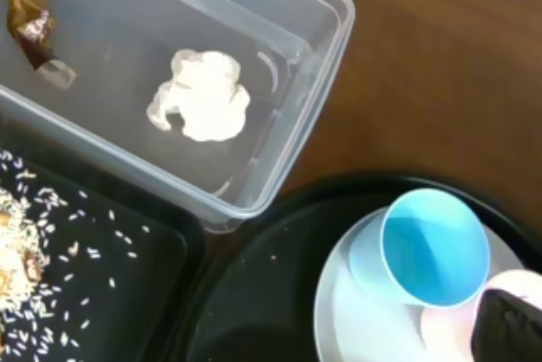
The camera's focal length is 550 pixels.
Horizontally, the cup near (419, 248) is offset from the gripper to the right.
Only counting the approach direction, the cup near (419, 248) is forward of the fingertip plane by 23.6 centimetres.
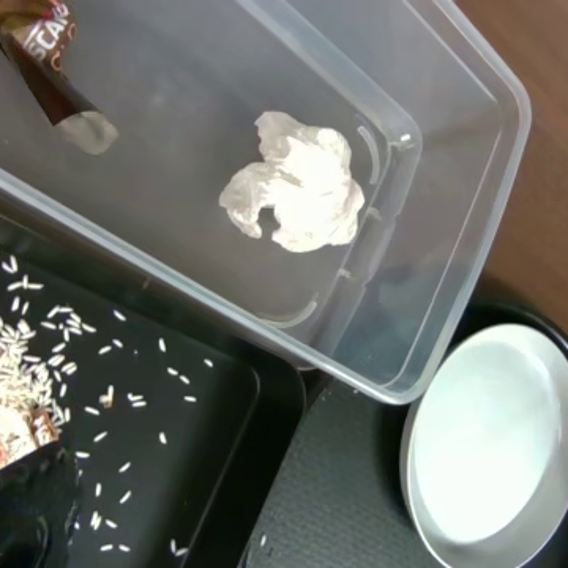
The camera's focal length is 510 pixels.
Horizontally, the black tray near (199, 478) is offset from the gripper to the left.
Only counting the approach direction, the pale plate near (494, 425) is forward of the fingertip plane by 24.3 centimetres.
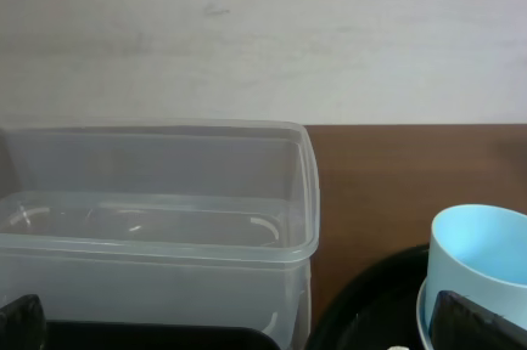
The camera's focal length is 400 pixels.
Horizontally, the round black tray near (366, 325) is offset from the gripper to the right.
Only counting the approach direction, the round black tray near (366, 325) is forward of the fingertip plane by 14.3 centimetres.
